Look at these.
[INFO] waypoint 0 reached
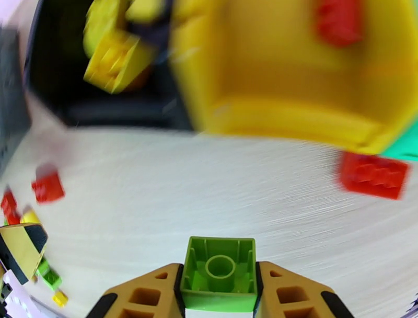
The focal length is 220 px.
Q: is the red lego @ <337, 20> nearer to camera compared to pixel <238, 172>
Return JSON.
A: {"answer": true}
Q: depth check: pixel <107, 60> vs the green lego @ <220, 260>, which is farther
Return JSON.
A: {"answer": "pixel <107, 60>"}
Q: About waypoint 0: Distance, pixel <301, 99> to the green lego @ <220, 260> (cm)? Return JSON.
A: {"answer_cm": 11.8}
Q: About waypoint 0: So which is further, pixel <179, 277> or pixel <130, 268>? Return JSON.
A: {"answer": "pixel <130, 268>"}
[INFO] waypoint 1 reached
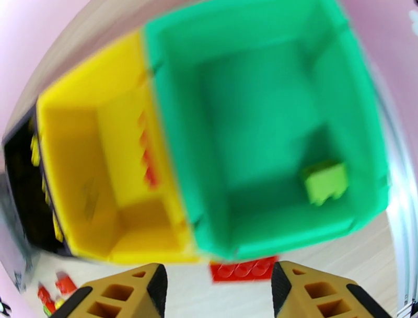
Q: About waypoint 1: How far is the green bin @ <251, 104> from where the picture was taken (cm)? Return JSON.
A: {"answer_cm": 17.7}
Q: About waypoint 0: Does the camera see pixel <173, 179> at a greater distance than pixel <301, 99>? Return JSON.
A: {"answer": true}
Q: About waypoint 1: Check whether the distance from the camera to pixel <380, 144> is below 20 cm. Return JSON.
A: {"answer": true}
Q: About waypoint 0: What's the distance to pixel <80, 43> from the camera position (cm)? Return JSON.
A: {"answer_cm": 13.4}
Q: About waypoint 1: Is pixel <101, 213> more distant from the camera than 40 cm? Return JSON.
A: {"answer": false}
